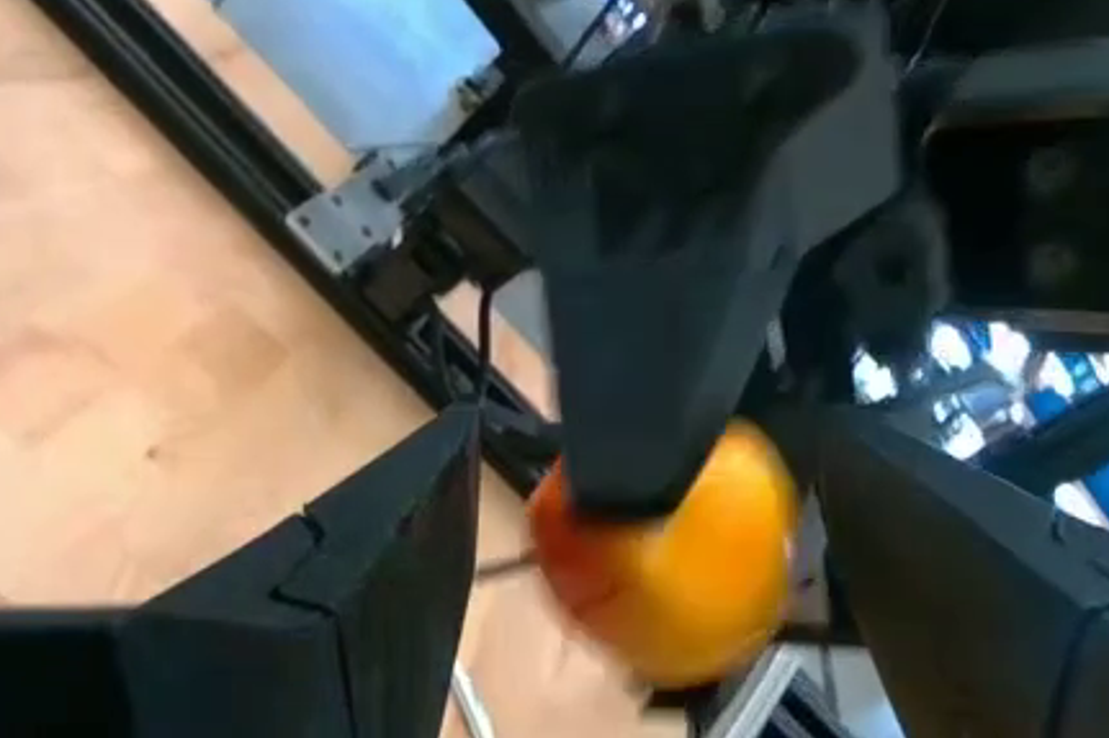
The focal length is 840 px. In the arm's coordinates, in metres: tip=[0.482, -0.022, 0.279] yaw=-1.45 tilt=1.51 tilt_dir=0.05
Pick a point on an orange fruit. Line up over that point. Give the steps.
Orange fruit: pixel (667, 587)
Where the gripper would land: (644, 433)
Offset right in the image ≈ 0.001 m
Offset up in the image ≈ -0.026 m
Image right, in the arm's axes = (cos(yaw), sin(yaw)) = (cos(-1.45), sin(-1.45)) = (0.121, -0.993)
Image up, in the arm's axes = (-sin(yaw), cos(yaw)) = (0.993, 0.121)
Move = offset right · image right + offset up · image up = 0.001 · (0.121, -0.993) + (-0.026) · (0.993, 0.121) = (-0.026, -0.004) m
Goal = tip + move = (0.482, -0.022) + (-0.026, -0.004) = (0.456, -0.026) m
Distance to move = √((-0.026)² + (-0.004)²) = 0.026 m
Lined up already (within 0.02 m)? 0.026 ≥ 0.02, so no
